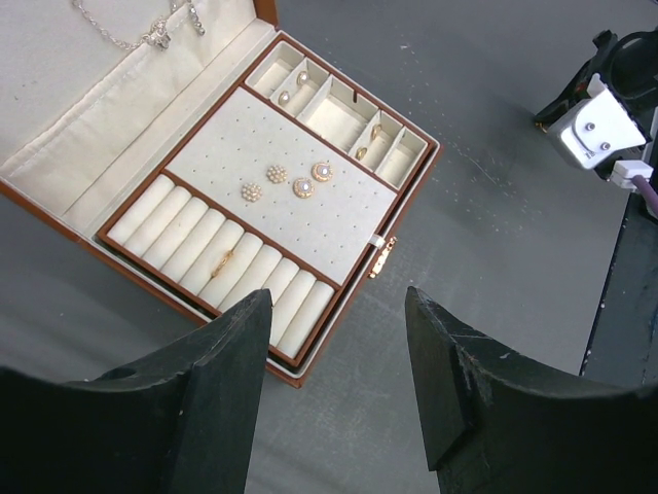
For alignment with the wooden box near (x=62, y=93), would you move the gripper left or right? Left
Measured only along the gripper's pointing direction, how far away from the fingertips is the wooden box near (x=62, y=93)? 12.1 cm
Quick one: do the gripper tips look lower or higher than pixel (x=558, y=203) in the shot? Lower
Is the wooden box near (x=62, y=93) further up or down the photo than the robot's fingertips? Up
